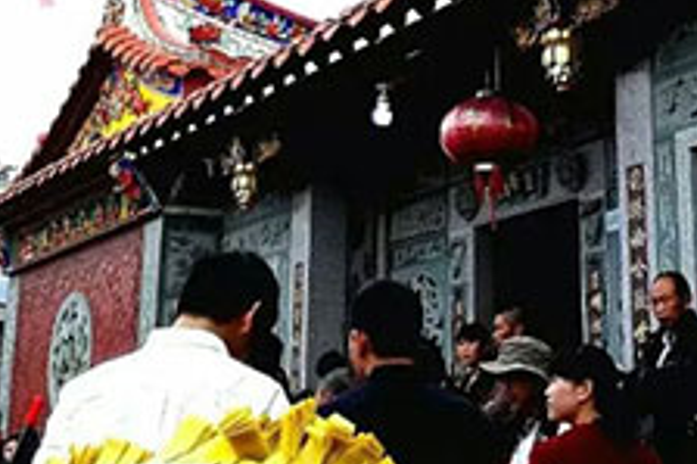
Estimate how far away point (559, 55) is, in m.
6.95
